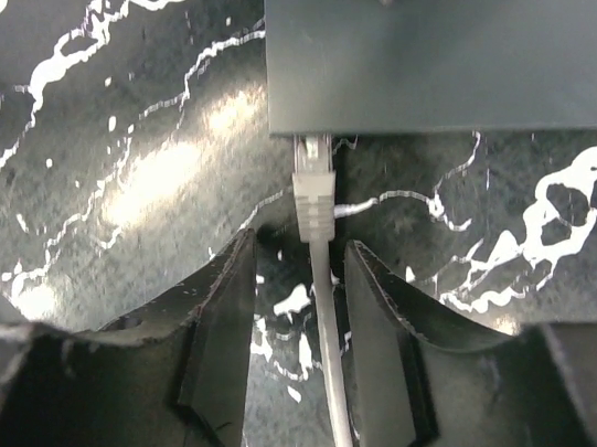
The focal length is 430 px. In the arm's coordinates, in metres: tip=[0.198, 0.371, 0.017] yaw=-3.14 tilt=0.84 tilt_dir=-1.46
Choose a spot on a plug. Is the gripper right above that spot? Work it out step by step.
Plug: at (315, 195)
Spot straight below the gripper: (299, 248)
Gap right in the picture ≈ 0.007 m
Gap up in the picture ≈ 0.019 m
Picture right, in the arm's axes = (cos(yaw), sin(yaw)) = (cos(-3.14), sin(-3.14)) = (-1.000, -0.002)
Picture up, in the arm's axes = (-sin(yaw), cos(yaw)) = (0.002, -1.000)
Move = gap right * picture right + gap up * picture up = 0.007 * (-1.000, -0.002) + 0.019 * (0.002, -1.000) = (-0.007, -0.019) m
New position = tip + move = (0.198, 0.371) + (-0.007, -0.019) = (0.191, 0.352) m
Length of the move = sqrt((-0.007)^2 + (-0.019)^2) = 0.02025 m
Lined up (within 0.02 m)? 0.02025 >= 0.02, so no
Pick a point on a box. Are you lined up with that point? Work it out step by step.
Box: at (452, 46)
Spot straight below the gripper: (299, 248)
Gap right in the picture ≈ 0.047 m
Gap up in the picture ≈ 0.060 m
Picture right, in the arm's axes = (cos(yaw), sin(yaw)) = (cos(-3.14), sin(-3.14)) = (-1.000, -0.002)
Picture up, in the arm's axes = (-sin(yaw), cos(yaw)) = (0.002, -1.000)
Move = gap right * picture right + gap up * picture up = 0.047 * (-1.000, -0.002) + 0.060 * (0.002, -1.000) = (-0.047, -0.060) m
New position = tip + move = (0.198, 0.371) + (-0.047, -0.060) = (0.151, 0.311) m
Length of the move = sqrt((-0.047)^2 + (-0.060)^2) = 0.076 m
Lined up (within 0.02 m)? 0.076 >= 0.02, so no
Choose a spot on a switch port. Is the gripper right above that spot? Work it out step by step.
Switch port: at (315, 124)
Spot straight below the gripper: (299, 248)
Gap right in the picture ≈ 0.009 m
Gap up in the picture ≈ 0.040 m
Picture right, in the arm's axes = (cos(yaw), sin(yaw)) = (cos(-3.14), sin(-3.14)) = (-1.000, -0.002)
Picture up, in the arm's axes = (-sin(yaw), cos(yaw)) = (0.002, -1.000)
Move = gap right * picture right + gap up * picture up = 0.009 * (-1.000, -0.002) + 0.040 * (0.002, -1.000) = (-0.009, -0.040) m
New position = tip + move = (0.198, 0.371) + (-0.009, -0.040) = (0.189, 0.331) m
Length of the move = sqrt((-0.009)^2 + (-0.040)^2) = 0.041 m
Lined up (within 0.02 m)? 0.041 >= 0.02, so no
